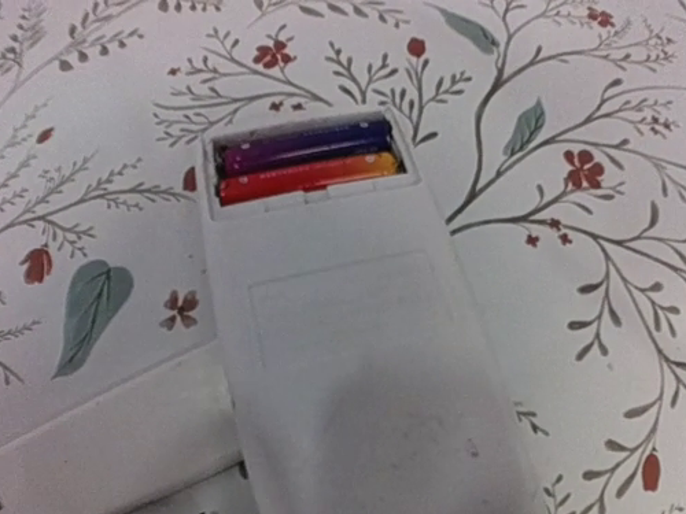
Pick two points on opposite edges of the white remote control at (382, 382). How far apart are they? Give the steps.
True size: about 5.0 cm
Edges: (238, 426), (489, 351)
Size in the image = sqrt((489 - 238)^2 + (426 - 351)^2) = 262 px
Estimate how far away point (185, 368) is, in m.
0.105
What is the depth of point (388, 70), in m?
0.134
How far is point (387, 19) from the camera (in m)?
0.140
